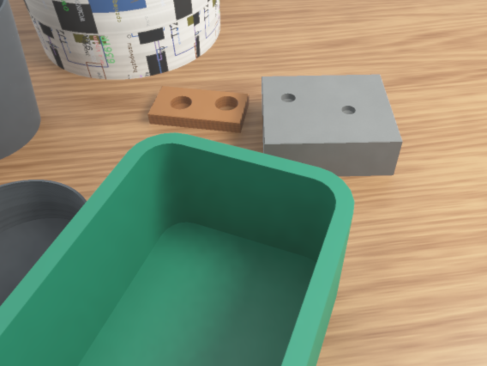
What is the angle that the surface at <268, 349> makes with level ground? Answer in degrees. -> 0
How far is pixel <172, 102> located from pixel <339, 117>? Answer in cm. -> 12.2
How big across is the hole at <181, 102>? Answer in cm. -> 1.5
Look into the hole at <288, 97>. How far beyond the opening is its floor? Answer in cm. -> 0.4
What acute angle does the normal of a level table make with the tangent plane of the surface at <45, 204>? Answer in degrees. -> 1
